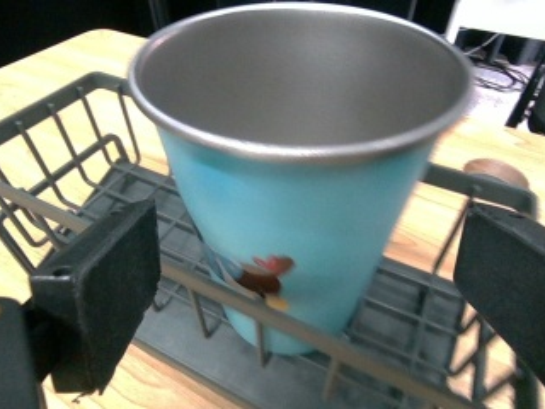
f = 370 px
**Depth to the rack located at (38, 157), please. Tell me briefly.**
Approximately 19.3 centimetres.

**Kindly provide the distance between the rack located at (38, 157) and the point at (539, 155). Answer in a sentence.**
I get 38.4 centimetres.

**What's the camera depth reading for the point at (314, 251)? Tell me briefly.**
Roughly 9.3 centimetres.

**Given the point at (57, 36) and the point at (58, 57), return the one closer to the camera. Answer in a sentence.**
The point at (58, 57) is nearer the lens.

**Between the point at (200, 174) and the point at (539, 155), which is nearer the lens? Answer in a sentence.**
The point at (200, 174) is closer to the camera.

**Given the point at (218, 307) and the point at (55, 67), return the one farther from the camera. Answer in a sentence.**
That would be the point at (55, 67).

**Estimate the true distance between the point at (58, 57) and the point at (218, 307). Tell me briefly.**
Best guess: 44.6 centimetres.

